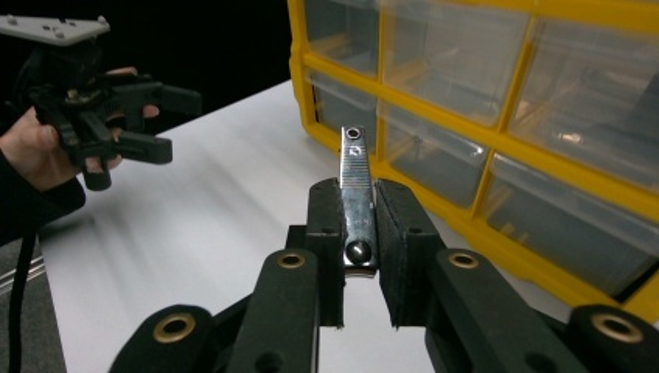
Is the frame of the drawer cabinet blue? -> No, it's yellow.
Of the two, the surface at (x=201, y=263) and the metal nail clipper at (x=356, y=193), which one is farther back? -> the surface at (x=201, y=263)
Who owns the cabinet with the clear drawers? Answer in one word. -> Unknown
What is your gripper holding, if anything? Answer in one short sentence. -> My gripper is holding a metal nail clipper.
